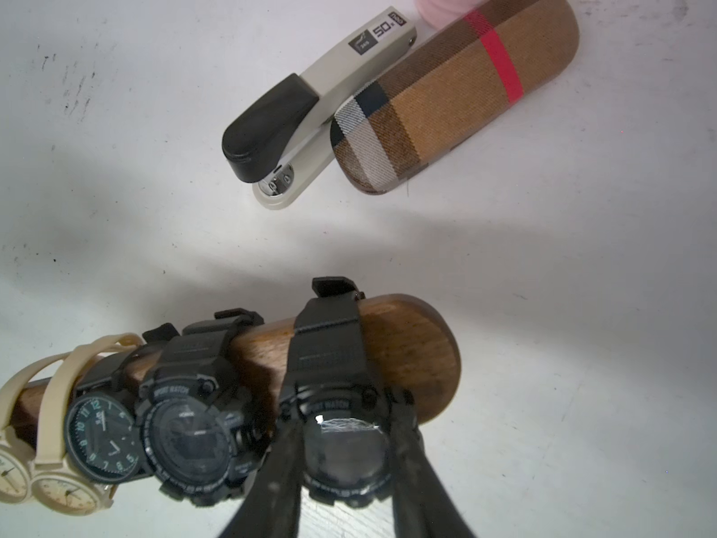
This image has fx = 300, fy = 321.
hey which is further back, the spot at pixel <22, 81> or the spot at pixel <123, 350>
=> The spot at pixel <22, 81>, I'd say.
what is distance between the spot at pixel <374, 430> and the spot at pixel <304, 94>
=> I get 17.0 cm.
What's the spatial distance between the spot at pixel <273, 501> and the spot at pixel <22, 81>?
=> It's about 47.6 cm.
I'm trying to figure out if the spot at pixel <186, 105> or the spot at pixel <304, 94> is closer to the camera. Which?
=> The closer one is the spot at pixel <304, 94>.
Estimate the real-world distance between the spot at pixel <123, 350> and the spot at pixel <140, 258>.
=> Around 12.5 cm.
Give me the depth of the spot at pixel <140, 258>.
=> The camera is 24.4 cm from the spot at pixel <140, 258>.
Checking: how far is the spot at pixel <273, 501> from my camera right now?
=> Maybe 6.7 cm.
